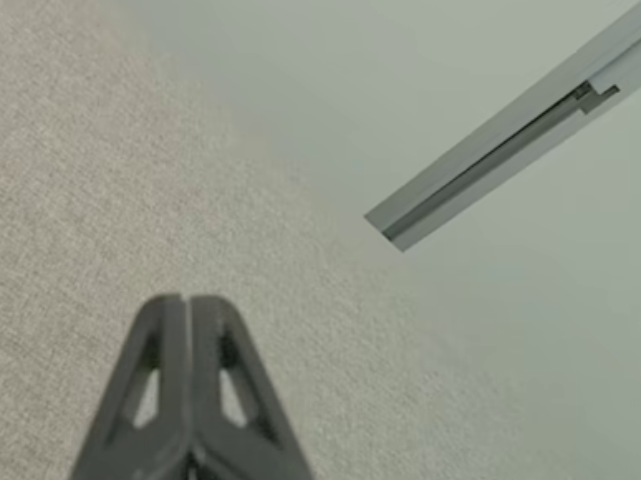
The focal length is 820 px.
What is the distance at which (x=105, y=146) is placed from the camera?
312mm

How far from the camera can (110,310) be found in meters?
0.255

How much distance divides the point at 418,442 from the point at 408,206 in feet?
1.580

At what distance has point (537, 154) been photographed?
78.5 centimetres

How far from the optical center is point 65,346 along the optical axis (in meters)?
0.231

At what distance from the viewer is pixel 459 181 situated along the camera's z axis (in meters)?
0.805

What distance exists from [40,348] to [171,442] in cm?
15.7

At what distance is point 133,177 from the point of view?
31.3 centimetres

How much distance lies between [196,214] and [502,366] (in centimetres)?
24.5

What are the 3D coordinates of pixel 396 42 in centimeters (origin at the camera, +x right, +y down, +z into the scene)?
(6.3, -16.9, 71.0)

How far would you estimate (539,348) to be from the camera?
3.001 ft

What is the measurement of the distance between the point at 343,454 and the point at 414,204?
1.744 feet

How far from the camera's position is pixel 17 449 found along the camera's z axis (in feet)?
0.652

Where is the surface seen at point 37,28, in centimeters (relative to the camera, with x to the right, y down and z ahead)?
(-12.1, -9.0, 33.2)

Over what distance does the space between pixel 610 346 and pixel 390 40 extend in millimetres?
424

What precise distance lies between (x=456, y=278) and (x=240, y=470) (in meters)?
0.801

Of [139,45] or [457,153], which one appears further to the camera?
[457,153]

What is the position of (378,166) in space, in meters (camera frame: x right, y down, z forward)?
(0.051, -0.069, 0.779)

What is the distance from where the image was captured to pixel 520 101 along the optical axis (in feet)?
2.470

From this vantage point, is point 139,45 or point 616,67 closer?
point 139,45
